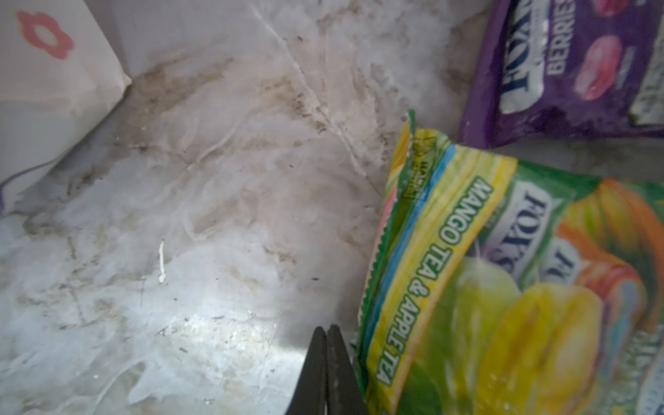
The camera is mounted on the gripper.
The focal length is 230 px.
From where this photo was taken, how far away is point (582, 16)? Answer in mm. 74
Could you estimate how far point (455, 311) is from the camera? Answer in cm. 6.8
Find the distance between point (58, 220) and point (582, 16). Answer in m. 0.224
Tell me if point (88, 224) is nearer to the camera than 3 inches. no
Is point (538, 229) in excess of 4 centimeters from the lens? yes
